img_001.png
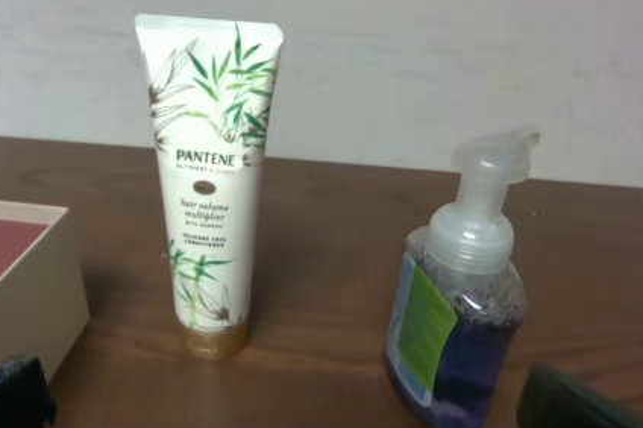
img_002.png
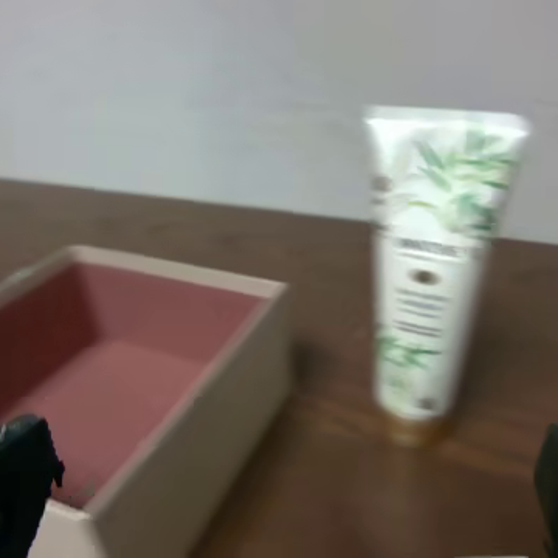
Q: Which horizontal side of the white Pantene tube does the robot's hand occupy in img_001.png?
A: Right.
